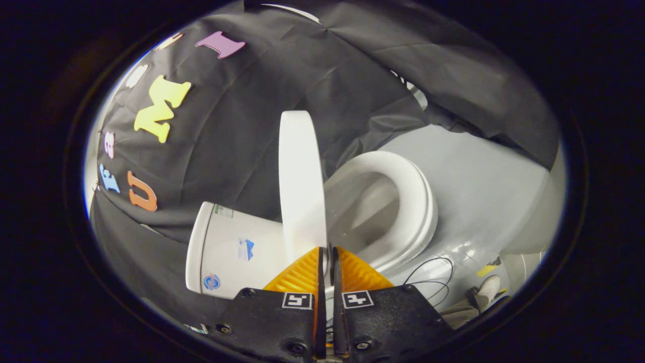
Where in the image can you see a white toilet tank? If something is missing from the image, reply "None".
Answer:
(230,249)
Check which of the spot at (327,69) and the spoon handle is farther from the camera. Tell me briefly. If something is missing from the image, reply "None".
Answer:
None
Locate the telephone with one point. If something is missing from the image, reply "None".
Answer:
None
